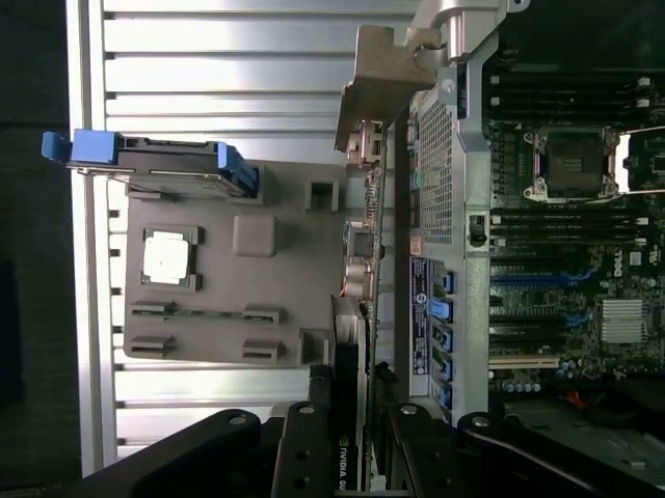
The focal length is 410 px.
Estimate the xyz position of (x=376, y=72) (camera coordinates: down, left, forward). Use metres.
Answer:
(-0.049, -0.012, 0.110)

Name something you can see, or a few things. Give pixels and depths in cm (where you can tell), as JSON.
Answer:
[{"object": "gpu", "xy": [369, 259]}, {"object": "perforated case", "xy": [436, 156], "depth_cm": 31.7}, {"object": "square silver chip", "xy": [169, 257], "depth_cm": 39.7}, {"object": "holder", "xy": [295, 238], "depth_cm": 41.7}]

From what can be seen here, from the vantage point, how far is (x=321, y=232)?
41.8cm

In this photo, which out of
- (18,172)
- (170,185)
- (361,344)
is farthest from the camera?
(18,172)

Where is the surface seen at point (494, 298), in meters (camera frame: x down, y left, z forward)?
(0.045, -0.163, 0.409)

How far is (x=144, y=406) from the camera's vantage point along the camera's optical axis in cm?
42.6

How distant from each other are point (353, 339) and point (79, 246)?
384mm

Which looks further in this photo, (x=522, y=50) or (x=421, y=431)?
(x=522, y=50)

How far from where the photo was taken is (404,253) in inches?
16.09

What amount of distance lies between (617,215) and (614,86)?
12.8cm

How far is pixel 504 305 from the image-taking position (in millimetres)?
411

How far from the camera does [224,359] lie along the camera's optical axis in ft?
1.366

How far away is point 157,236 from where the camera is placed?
1.308 feet

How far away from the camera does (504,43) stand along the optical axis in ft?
1.111

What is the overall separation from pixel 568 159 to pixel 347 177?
0.222 metres

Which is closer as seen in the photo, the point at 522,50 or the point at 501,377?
the point at 522,50

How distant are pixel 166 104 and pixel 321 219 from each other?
0.197m

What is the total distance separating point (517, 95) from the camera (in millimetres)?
400
